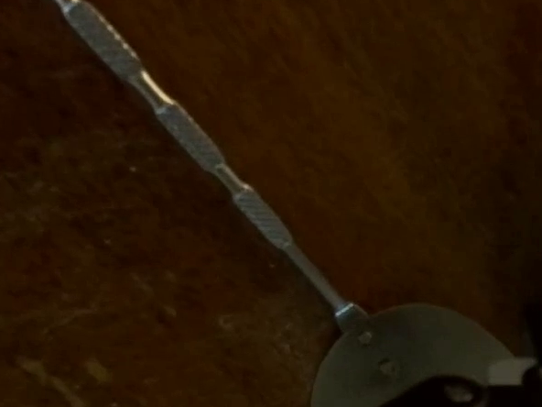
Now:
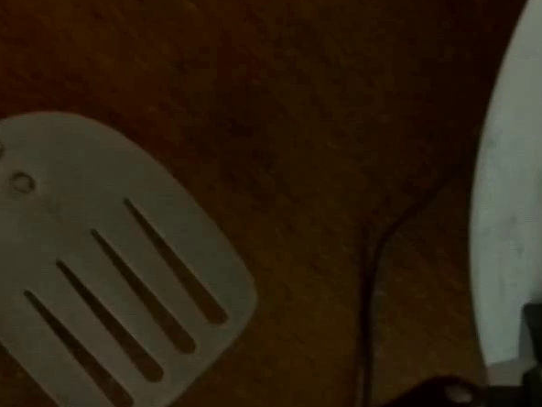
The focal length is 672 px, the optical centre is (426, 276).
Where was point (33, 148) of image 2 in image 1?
[396, 335]
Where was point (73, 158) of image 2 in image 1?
[429, 342]
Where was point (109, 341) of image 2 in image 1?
out of view
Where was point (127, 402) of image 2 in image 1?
out of view
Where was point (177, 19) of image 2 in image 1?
[501, 210]
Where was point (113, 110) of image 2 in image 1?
[447, 293]
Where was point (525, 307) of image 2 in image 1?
moved
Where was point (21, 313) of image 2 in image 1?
out of view
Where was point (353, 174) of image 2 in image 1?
out of view
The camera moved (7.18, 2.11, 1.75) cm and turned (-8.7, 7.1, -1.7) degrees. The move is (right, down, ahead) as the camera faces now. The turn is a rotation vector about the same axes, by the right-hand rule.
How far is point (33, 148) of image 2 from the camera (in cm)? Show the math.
Same point in image 1: (396, 335)
Lens distortion: small
Corrected for the turn = (396, 335) rotated by (8.7, -7.1, 1.7) degrees = (311, 231)
Disparity in x = 311 − 33 = 278 px
Pixels from centre = 311 − 426 = -115 px
Depth = (focal length × move right − pixels from centre × move ahead) ÷ disparity = (672 × 7.18 − (-115) × 1.75) ÷ 278 = (4824.96 − (-201.25)) ÷ 278 = 5026.21 ÷ 278 = 18.1 cm
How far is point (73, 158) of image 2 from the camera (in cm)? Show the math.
Same point in image 1: (429, 342)
Lens distortion: small
Corrected for the turn = (429, 342) rotated by (8.7, -7.1, 1.7) degrees = (345, 239)
Disparity in x = 345 − 73 = 272 px
Pixels from centre = 345 − 426 = -81 px
Depth = (focal length × move right − pixels from centre × move ahead) ÷ disparity = (672 × 7.18 − (-81) × 1.75) ÷ 272 = (4824.96 − (-141.75)) ÷ 272 = 4966.71 ÷ 272 = 18.3 cm
